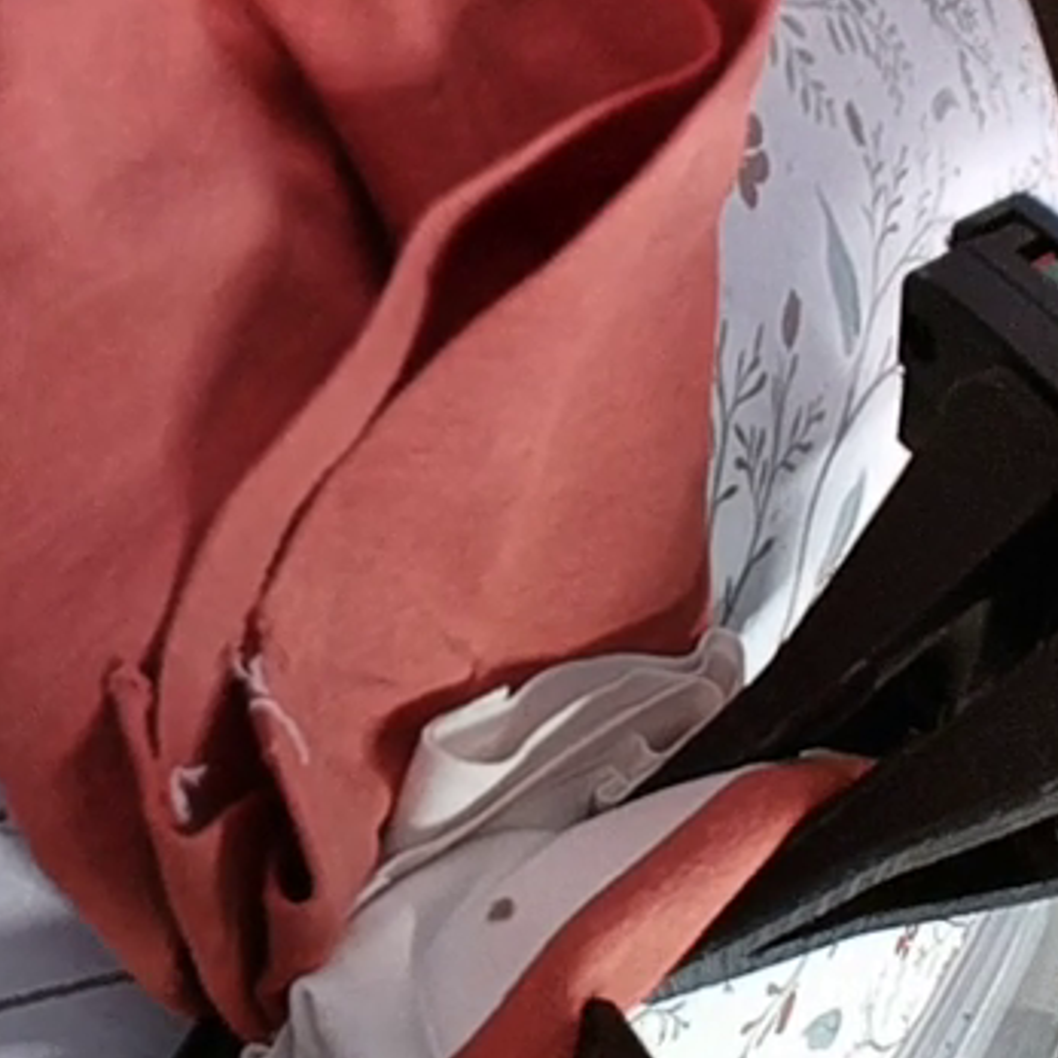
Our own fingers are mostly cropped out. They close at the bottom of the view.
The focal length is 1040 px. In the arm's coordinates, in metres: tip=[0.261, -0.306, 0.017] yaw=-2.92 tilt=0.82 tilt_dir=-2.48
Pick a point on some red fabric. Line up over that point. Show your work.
Red fabric: at (221, 181)
Going straight down, the gripper lands at: (318, 986)
Gap right in the picture ≈ -0.016 m
Gap up in the picture ≈ 0.079 m
Picture right, in the arm's axes = (cos(yaw), sin(yaw)) = (cos(-2.92), sin(-2.92)) = (-0.976, -0.220)
Picture up, in the arm's axes = (-sin(yaw), cos(yaw)) = (0.220, -0.976)
Move = gap right × picture right + gap up × picture up = -0.016 × (-0.976, -0.220) + 0.079 × (0.220, -0.976) = (0.033, -0.074) m
Target = tip + move = (0.261, -0.306) + (0.033, -0.074) = (0.294, -0.380) m
Distance to move = √(0.033² + (-0.074)²) = 0.081 m
Already lined up (within 0.02 m)? 0.081 ≥ 0.02, so no
